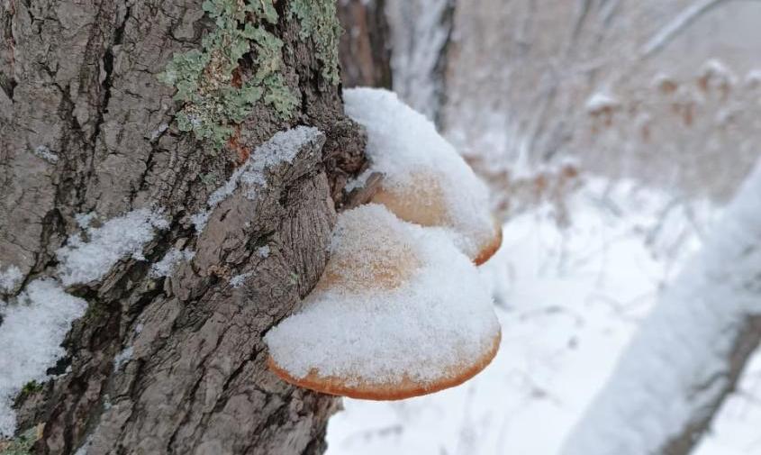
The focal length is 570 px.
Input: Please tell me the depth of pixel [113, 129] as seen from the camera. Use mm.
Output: About 220 millimetres.
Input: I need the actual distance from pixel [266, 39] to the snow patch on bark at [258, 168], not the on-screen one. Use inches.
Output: About 2.1 inches.
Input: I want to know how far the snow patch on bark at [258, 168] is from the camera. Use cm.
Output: About 24.0 centimetres.
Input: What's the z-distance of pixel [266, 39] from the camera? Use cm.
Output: About 23.1 centimetres.
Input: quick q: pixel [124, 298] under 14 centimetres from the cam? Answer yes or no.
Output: No.
